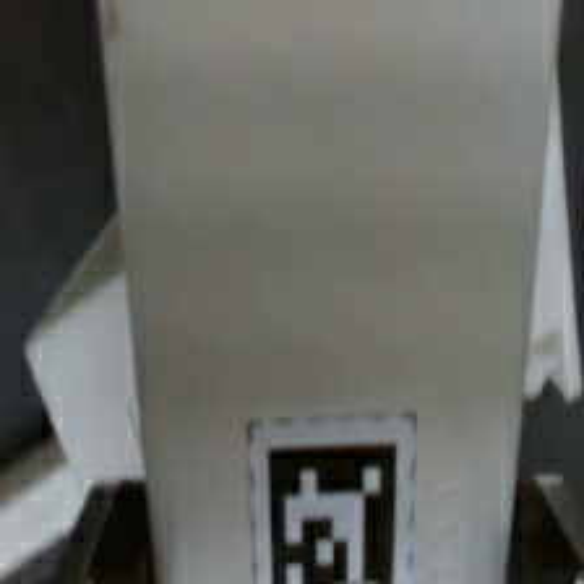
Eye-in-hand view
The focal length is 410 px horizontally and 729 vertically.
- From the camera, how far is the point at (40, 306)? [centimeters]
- About 23.1 centimeters
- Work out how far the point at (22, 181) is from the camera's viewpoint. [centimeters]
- About 21.8 centimeters
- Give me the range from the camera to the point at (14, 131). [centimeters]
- About 21.4 centimeters
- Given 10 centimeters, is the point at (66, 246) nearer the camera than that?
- No
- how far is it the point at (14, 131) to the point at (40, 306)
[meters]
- About 0.054 meters
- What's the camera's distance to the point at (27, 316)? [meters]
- About 0.232 meters
